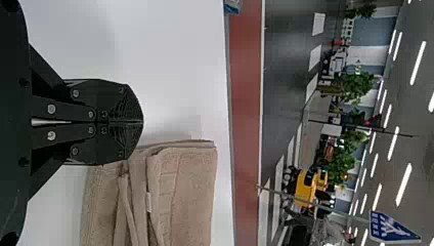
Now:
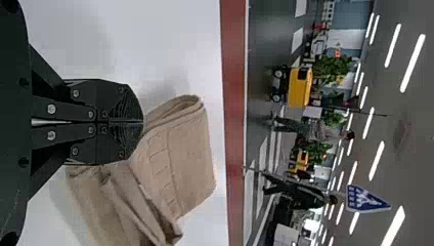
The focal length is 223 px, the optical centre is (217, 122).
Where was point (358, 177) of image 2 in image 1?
[384, 201]
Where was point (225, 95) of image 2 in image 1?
[240, 114]
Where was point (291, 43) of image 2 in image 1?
[308, 61]
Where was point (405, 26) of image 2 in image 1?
[432, 42]
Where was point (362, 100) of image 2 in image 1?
[386, 119]
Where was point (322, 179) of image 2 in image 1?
[344, 201]
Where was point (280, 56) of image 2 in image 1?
[297, 74]
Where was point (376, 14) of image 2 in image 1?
[398, 31]
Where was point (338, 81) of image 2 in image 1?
[359, 99]
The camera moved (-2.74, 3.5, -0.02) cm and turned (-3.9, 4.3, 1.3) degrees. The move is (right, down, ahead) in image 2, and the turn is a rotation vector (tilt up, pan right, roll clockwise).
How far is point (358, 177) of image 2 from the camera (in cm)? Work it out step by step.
Match in image 1: (384, 201)
Lens distortion: small
With the camera's turn undone = (384, 201) rotated by (3.9, -4.3, -1.3) degrees = (358, 177)
Disparity in x = 358 - 358 = 0 px, too small to triangulate
Depth by eye ≈ 768.3 cm
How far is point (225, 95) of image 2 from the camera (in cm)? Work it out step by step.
Match in image 1: (240, 114)
Lens distortion: small
With the camera's turn undone = (240, 114) rotated by (3.9, -4.3, -1.3) degrees = (223, 98)
Disparity in y = 98 - 95 = 3 px, too small to triangulate
Depth by eye ≈ 258.1 cm
